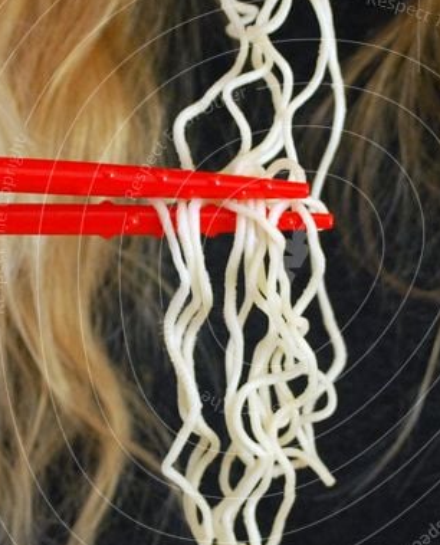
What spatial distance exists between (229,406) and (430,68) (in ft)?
0.61

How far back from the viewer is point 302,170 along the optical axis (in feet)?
1.67

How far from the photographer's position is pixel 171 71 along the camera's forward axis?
0.56 meters

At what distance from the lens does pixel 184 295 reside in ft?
1.57

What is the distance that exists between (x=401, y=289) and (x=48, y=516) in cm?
20

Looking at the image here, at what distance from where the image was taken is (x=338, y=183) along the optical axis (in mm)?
559

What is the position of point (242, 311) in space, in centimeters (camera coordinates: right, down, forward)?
(1, 2, 49)

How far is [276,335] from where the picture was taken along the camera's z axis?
0.50 m

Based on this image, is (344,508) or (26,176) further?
(344,508)

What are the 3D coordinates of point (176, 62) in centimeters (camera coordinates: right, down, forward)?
(-2, -10, 56)

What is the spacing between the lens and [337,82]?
477mm

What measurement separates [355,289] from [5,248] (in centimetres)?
17

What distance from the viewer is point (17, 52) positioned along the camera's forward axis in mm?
558

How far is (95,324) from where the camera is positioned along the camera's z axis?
0.58 metres

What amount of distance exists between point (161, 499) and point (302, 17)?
0.24 meters

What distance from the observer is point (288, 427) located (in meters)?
0.53

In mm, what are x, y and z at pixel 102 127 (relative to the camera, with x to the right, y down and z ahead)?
(-53, -65, 556)

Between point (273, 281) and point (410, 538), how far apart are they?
18 centimetres

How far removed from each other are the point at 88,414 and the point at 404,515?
0.16 m

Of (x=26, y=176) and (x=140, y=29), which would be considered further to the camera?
(x=140, y=29)
